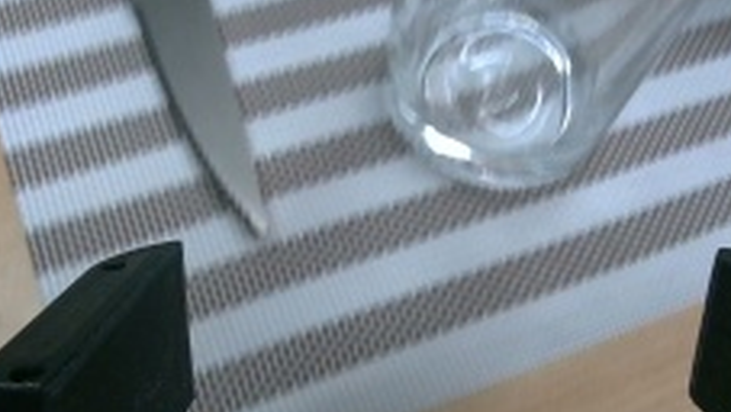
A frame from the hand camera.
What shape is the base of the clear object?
Round
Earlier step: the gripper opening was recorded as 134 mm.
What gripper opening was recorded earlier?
134 mm
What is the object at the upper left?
A knife
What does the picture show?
A knife blade and a clear glass rest on a striped placemat on a wooden surface, with black gripper fingers at the lower edges.
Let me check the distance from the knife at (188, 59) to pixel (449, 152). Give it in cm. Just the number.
7.0
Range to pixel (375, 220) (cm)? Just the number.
16.9
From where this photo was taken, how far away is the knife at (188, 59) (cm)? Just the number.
18.2
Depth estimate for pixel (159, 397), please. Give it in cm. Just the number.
8.6
